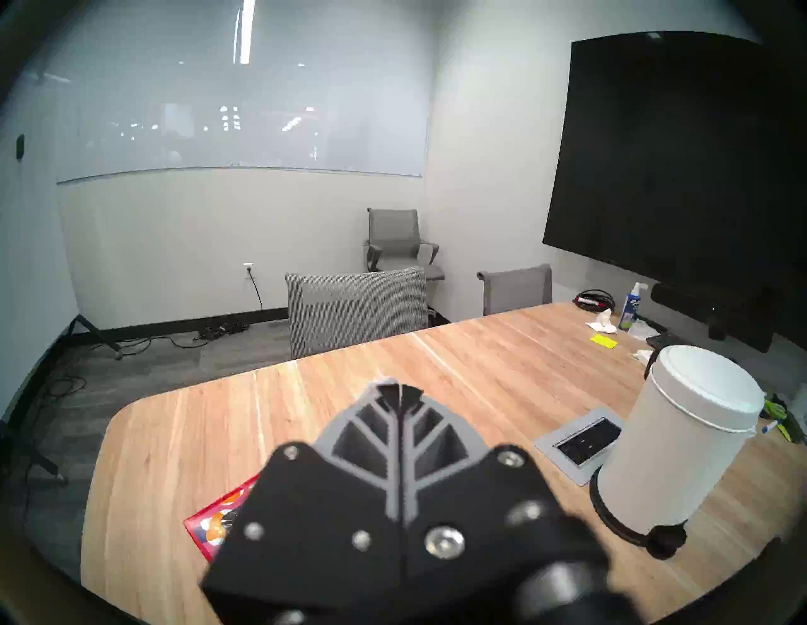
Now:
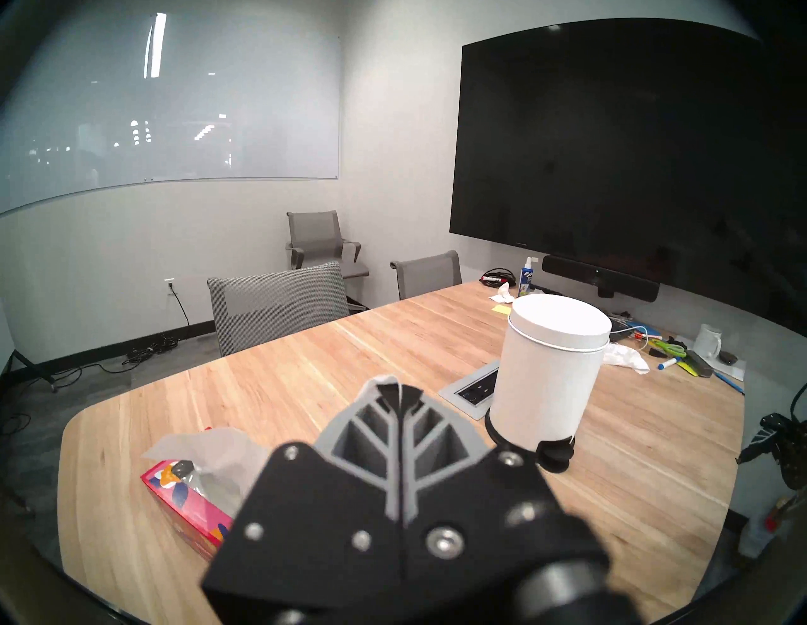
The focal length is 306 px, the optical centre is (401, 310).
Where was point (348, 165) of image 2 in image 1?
[433, 164]
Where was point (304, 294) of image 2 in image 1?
[383, 299]
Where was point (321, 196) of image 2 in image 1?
[403, 194]
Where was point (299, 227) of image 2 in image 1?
[378, 224]
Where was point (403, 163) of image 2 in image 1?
[494, 164]
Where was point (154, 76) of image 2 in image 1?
[243, 62]
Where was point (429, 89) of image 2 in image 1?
[530, 87]
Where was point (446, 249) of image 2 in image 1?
[538, 261]
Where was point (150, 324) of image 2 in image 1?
[225, 305]
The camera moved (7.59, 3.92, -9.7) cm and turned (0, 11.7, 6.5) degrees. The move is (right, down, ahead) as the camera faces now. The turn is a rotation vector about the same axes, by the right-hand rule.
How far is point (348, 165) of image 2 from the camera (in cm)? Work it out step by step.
Same point in image 1: (433, 164)
Lens distortion: small
Corrected for the turn = (433, 164) rotated by (0, -11.7, -6.5) degrees = (354, 164)
Parallax in x = 354 - 348 = 6 px, too small to triangulate
Depth ≈ 252.5 cm
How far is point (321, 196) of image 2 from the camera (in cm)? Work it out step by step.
Same point in image 1: (403, 194)
Lens distortion: small
Corrected for the turn = (403, 194) rotated by (0, -11.7, -6.5) degrees = (326, 195)
Parallax in x = 326 - 321 = 5 px, too small to triangulate
Depth ≈ 262.8 cm
